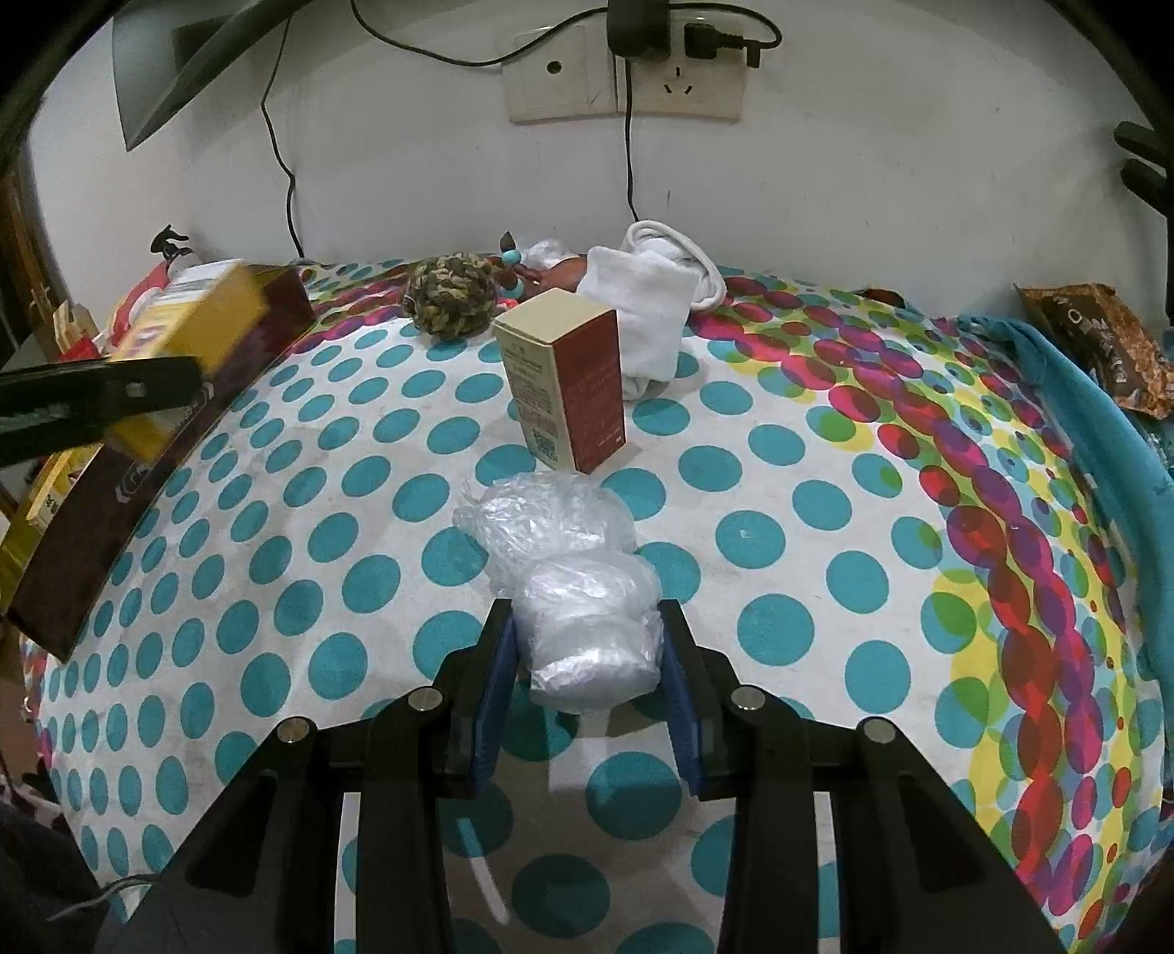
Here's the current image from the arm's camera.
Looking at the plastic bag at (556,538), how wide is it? 3.4 centimeters
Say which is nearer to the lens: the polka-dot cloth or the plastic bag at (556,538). The plastic bag
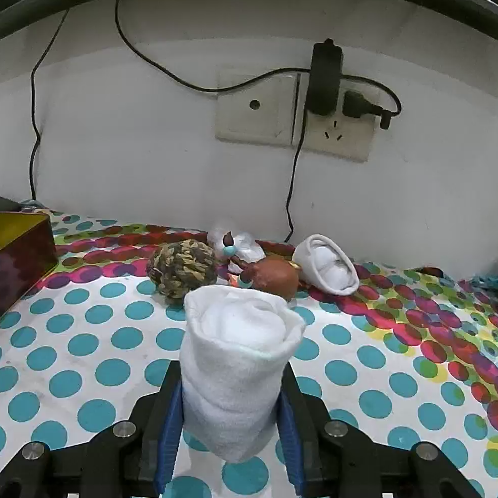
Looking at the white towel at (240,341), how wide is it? 3.4 centimeters
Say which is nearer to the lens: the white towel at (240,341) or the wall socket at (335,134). The white towel
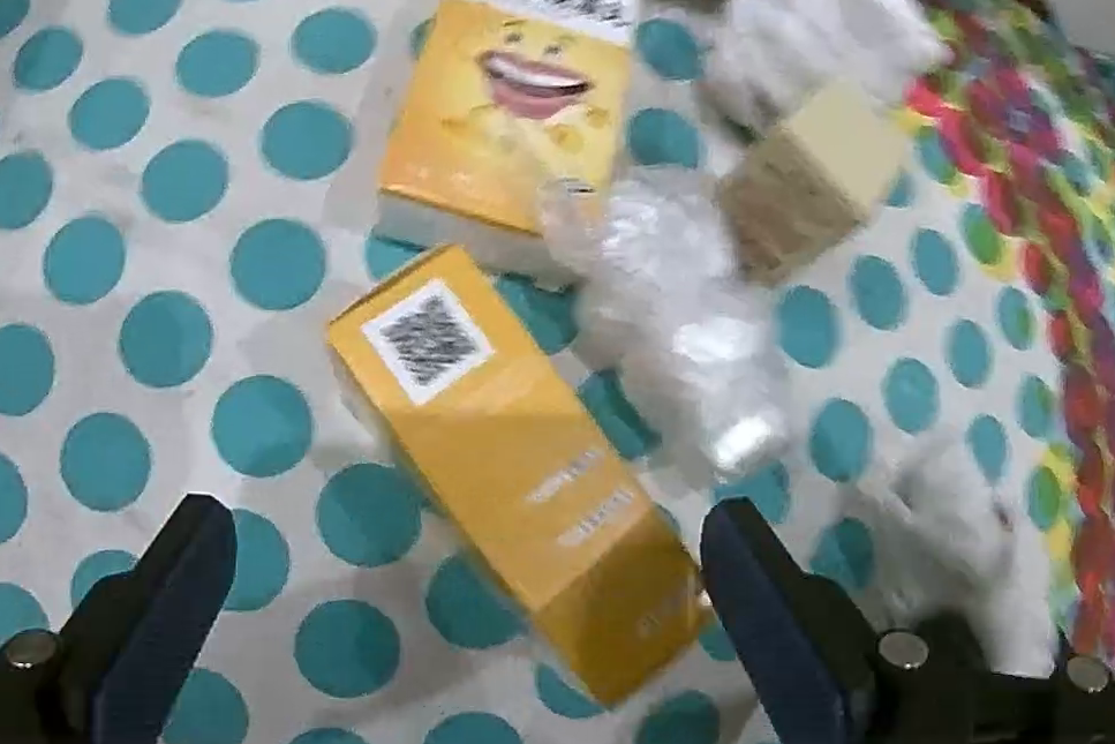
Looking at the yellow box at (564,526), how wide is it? 2.9 centimeters
